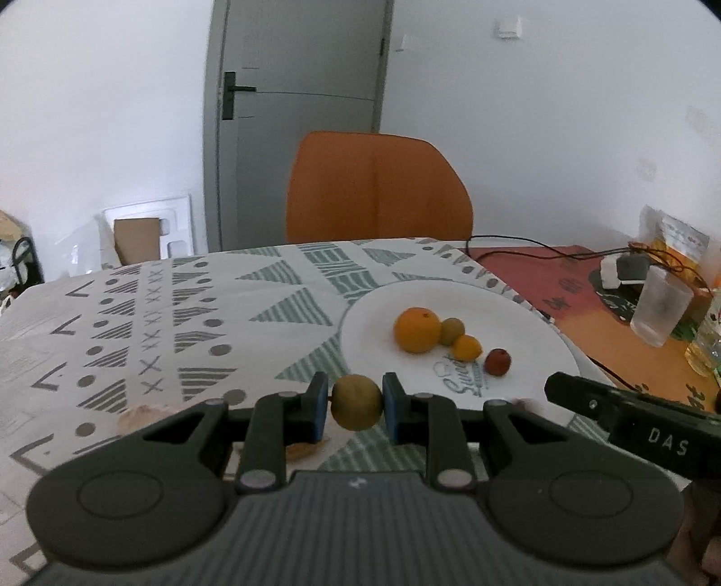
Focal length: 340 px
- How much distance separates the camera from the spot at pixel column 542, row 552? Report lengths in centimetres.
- 3.6 cm
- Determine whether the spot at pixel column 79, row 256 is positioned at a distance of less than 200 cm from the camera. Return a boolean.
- true
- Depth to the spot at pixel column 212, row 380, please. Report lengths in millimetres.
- 245 mm
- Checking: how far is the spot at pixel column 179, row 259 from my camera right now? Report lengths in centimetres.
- 41.8 cm
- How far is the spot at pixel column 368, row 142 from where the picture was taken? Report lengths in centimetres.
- 75.9 cm
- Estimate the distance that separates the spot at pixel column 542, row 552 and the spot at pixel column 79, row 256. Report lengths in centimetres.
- 169.6 cm
